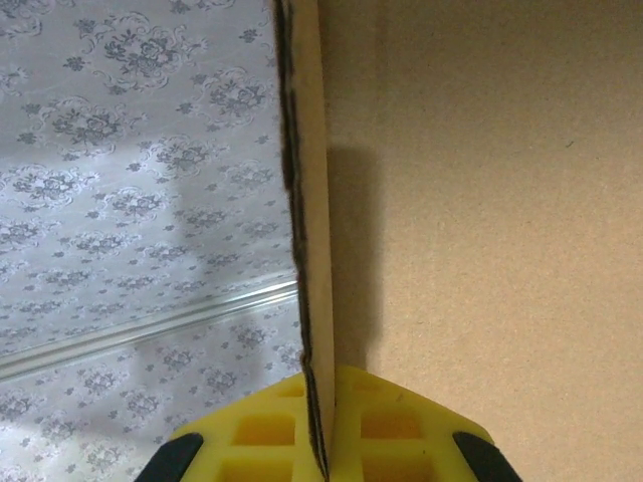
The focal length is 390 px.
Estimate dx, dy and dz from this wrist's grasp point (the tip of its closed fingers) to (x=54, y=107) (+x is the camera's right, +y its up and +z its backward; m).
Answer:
(-0.214, 0.142, -0.215)

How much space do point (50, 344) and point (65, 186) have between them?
40.5cm

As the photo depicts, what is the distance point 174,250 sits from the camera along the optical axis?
532 millimetres

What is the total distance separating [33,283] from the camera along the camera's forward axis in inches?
19.50

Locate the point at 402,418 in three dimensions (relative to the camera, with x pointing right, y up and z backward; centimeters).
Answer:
(1.5, -3.2, -7.1)

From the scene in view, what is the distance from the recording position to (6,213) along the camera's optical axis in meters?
0.385

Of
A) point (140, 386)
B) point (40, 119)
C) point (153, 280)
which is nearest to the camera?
point (40, 119)

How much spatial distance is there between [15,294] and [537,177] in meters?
0.616

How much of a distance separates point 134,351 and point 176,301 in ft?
0.394

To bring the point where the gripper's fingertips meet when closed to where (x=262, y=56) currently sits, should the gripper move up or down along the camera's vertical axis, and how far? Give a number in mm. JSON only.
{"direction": "up", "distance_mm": 191}

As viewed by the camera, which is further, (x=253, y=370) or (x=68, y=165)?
(x=253, y=370)

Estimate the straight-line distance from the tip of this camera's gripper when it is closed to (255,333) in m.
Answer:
0.633

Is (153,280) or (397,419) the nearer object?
(397,419)

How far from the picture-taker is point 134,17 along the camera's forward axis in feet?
0.891

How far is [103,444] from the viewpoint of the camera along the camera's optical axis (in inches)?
23.91

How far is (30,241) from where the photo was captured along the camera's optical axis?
1.410ft

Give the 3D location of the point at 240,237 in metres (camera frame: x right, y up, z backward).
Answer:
(-0.117, 0.006, -0.558)

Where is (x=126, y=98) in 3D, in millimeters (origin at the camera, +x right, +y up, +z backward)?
(-163, 118, -322)

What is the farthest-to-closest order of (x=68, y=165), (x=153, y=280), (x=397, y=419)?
(x=153, y=280) → (x=68, y=165) → (x=397, y=419)

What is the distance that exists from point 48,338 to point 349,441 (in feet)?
2.427

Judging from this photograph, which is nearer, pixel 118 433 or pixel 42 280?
pixel 42 280

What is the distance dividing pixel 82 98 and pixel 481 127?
32.9 cm

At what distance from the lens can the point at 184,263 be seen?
0.571 m

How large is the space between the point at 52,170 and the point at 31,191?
0.120 feet

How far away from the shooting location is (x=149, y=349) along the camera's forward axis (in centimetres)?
67.9

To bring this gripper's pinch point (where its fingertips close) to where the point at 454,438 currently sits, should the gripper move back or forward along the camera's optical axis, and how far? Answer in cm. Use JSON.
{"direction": "back", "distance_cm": 3.2}

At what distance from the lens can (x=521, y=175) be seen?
93 millimetres
